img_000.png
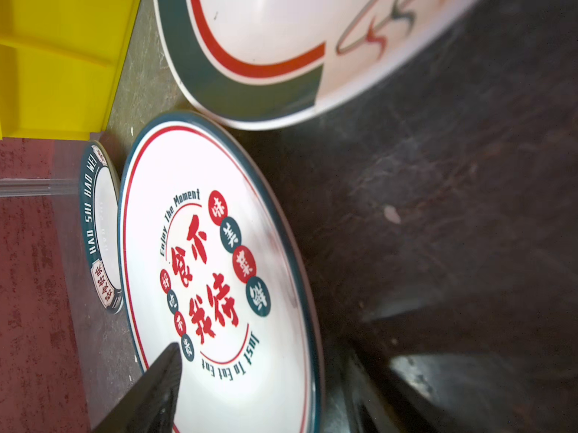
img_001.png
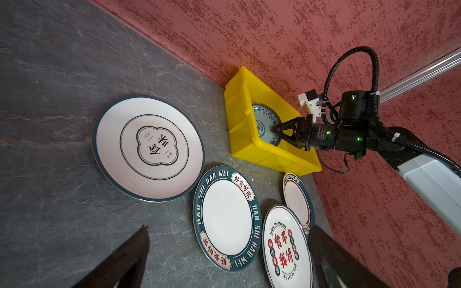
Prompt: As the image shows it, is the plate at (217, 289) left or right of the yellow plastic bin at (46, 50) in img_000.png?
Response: right

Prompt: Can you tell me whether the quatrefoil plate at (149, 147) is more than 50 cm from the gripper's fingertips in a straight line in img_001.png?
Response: nope

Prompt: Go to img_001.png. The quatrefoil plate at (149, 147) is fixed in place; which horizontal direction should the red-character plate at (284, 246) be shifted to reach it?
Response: left

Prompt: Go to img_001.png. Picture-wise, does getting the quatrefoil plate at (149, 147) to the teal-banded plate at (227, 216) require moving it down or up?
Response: down

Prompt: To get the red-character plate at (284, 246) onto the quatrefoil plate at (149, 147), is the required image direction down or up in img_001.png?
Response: up

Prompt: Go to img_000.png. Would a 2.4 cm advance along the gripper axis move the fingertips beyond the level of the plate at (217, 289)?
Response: nope

